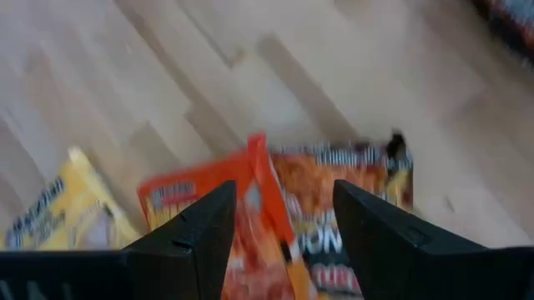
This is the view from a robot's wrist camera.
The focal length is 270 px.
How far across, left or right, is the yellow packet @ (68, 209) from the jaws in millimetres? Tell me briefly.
Estimate: 188 millimetres to the left.
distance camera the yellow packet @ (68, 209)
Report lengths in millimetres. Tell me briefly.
Maybe 241 millimetres.
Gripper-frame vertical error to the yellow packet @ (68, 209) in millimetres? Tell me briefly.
Around 79 millimetres down, I think.
